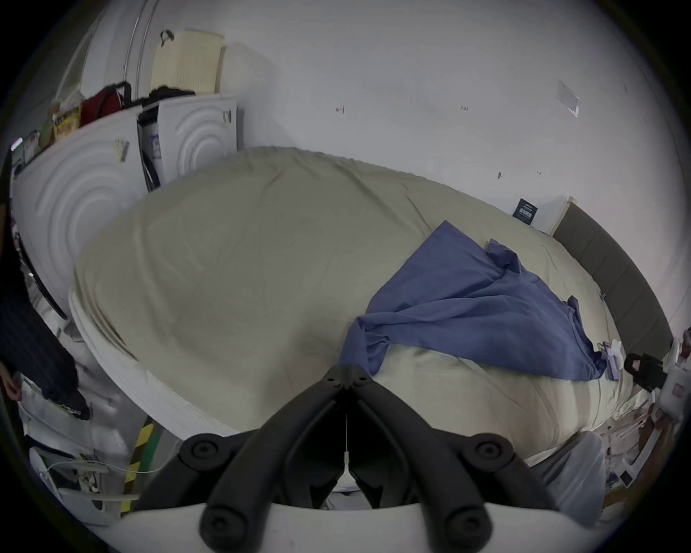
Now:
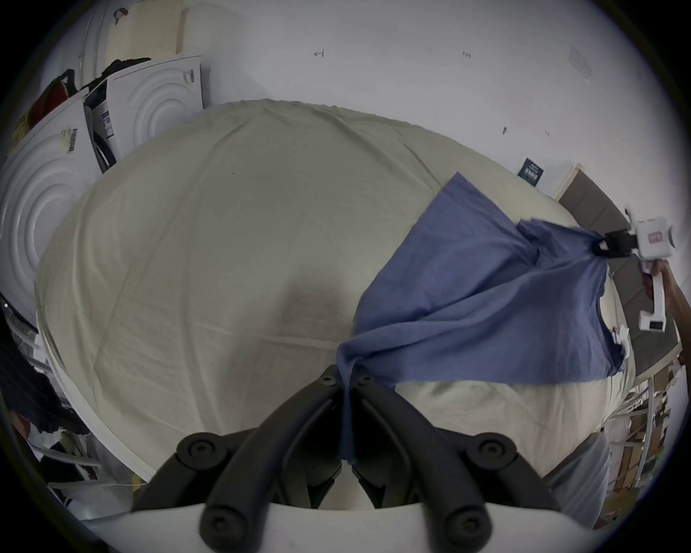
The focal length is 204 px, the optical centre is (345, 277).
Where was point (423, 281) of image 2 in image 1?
[412, 295]
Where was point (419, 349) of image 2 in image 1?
[407, 332]
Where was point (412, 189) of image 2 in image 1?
[409, 235]
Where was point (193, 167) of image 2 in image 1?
[242, 203]
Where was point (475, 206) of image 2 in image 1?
[459, 247]
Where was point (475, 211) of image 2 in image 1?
[459, 251]
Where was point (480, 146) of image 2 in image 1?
[477, 193]
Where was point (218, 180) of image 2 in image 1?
[267, 217]
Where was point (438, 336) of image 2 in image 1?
[420, 326]
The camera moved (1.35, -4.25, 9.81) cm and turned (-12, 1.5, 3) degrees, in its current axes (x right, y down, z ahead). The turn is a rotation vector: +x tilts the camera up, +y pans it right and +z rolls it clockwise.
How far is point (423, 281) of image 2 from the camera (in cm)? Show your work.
Match in image 1: (412, 295)
Lens distortion: small
With the camera's turn undone = (412, 295) rotated by (12, -1.5, -3) degrees = (406, 249)
Disparity in y = 249 - 281 = -32 px
Pixels from centre = 249 - 277 = -28 px
Depth = (focal length * move down - pixels from centre * move ahead) / disparity = (204 * (-4.25) - (-28) * 9.81) / (-32) = (-867 - (-274.68)) / (-32) = -592.32 / (-32) = 18.5 cm
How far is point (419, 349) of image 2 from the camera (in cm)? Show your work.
Match in image 1: (407, 332)
Lens distortion: small
With the camera's turn undone = (407, 332) rotated by (12, -1.5, -3) degrees = (401, 285)
Disparity in y = 285 - 349 = -64 px
Pixels from centre = 285 - 277 = 8 px
Depth = (focal length * move down - pixels from centre * move ahead) / disparity = (204 * (-4.25) - 8 * 9.81) / (-64) = (-867 - 78.48) / (-64) = -945.48 / (-64) = 14.8 cm
